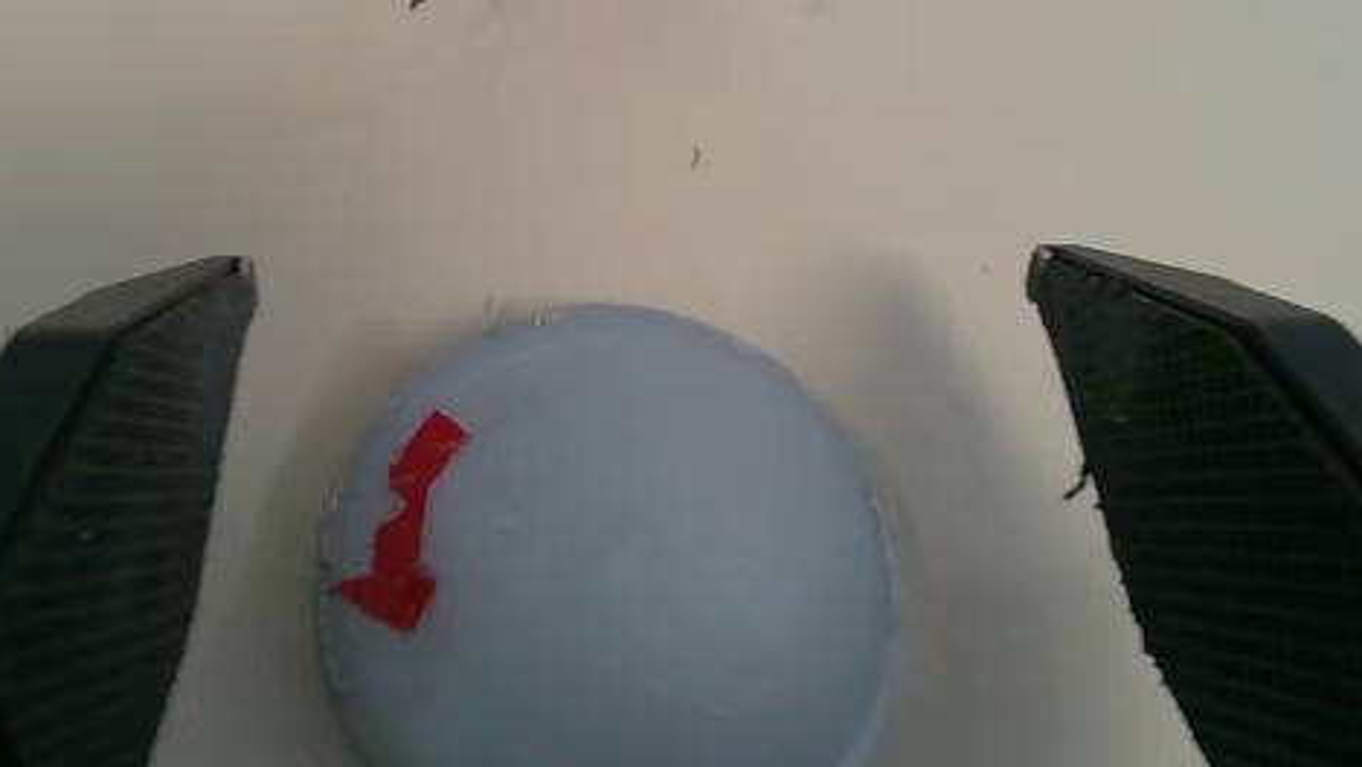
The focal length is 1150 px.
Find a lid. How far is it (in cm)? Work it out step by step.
Position in the image: (620, 626)
Edge pixels: (317, 602), (895, 602)
Span in pixels = 895 − 317 = 578 px
Real span ≈ 4.5 cm
Depth = focal length × real span / span in pixels = 1150 × 4.5 / 578 = 9.0 cm
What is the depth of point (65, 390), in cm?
6.8
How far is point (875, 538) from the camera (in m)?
0.092
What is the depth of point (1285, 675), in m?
0.068
